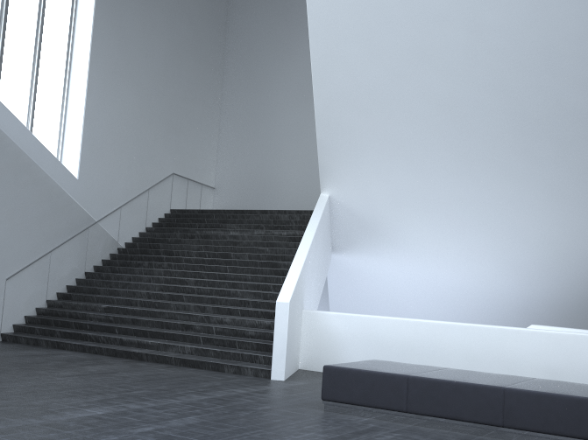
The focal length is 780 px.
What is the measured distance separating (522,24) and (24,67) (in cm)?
1106

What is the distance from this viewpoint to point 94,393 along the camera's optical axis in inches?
397

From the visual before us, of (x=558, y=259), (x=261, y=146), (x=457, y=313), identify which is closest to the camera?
(x=558, y=259)

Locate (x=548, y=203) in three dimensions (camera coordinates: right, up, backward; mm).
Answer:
(4781, 313, -14502)

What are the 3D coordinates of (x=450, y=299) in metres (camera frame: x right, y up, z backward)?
(3.78, -1.92, -18.68)

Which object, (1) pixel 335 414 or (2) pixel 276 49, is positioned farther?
(2) pixel 276 49

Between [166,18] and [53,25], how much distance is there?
4.93m

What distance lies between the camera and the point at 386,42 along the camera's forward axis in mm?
13897

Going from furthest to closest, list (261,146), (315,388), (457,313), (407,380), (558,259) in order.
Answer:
(261,146), (457,313), (558,259), (315,388), (407,380)

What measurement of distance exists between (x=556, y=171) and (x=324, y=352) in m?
5.31

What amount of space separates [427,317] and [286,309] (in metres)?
8.13

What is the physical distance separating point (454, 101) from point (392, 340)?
444cm

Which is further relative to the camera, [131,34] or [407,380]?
[131,34]

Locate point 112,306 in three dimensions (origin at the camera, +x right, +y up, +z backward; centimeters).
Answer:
(-383, -183, -1656)

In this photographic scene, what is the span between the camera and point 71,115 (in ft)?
62.0

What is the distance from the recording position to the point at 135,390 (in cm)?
1052

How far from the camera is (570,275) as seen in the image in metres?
15.6

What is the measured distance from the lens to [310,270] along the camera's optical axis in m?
15.4

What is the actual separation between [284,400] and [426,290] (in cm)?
922

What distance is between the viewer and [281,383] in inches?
479

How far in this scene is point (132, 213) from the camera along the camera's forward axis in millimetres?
21377

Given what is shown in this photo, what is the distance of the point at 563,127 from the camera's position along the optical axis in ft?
42.7

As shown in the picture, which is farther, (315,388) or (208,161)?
(208,161)
